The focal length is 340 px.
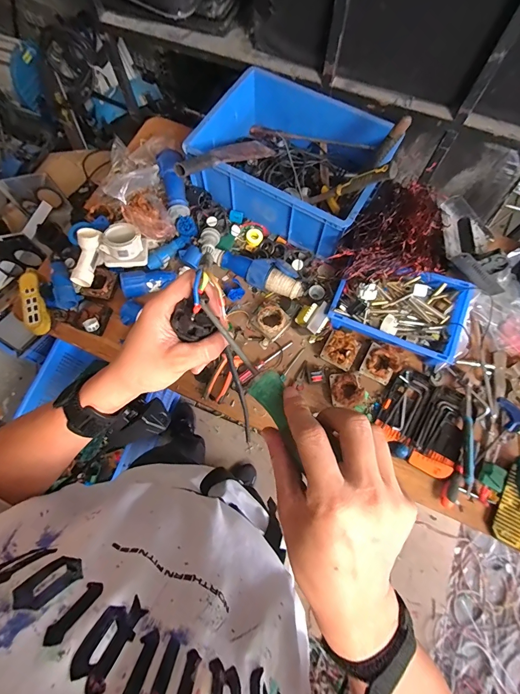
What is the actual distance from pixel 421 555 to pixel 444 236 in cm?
131.3

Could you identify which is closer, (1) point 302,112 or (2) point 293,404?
(2) point 293,404

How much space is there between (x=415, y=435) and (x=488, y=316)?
37.8 cm

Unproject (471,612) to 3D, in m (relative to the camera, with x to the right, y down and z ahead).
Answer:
(0.888, 1.115, 1.408)

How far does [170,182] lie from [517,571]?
2.056 m

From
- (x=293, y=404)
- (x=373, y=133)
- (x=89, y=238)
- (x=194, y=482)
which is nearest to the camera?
(x=293, y=404)

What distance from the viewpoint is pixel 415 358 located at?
90.7 centimetres

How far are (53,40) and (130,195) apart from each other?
3.802 feet

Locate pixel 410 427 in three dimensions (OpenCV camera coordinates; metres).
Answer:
(0.372, 0.199, 0.827)

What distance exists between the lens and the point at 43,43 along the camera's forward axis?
1.404m

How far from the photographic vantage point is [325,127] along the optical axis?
3.329 feet

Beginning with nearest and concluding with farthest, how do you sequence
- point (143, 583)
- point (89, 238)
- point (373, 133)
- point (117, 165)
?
point (143, 583) → point (89, 238) → point (373, 133) → point (117, 165)

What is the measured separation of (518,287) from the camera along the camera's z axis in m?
0.900

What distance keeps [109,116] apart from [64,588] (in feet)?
5.983

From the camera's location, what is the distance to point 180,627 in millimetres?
251

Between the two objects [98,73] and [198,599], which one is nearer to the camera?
[198,599]

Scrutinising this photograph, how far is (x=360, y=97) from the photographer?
3.113ft

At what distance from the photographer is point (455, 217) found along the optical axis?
0.898 m

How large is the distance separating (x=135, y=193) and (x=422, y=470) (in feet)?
3.193

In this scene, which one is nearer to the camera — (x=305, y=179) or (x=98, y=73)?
(x=305, y=179)

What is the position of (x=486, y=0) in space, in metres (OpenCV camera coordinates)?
(0.494, -0.758, 0.734)

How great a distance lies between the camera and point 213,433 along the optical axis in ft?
5.011

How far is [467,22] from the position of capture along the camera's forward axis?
0.773 metres
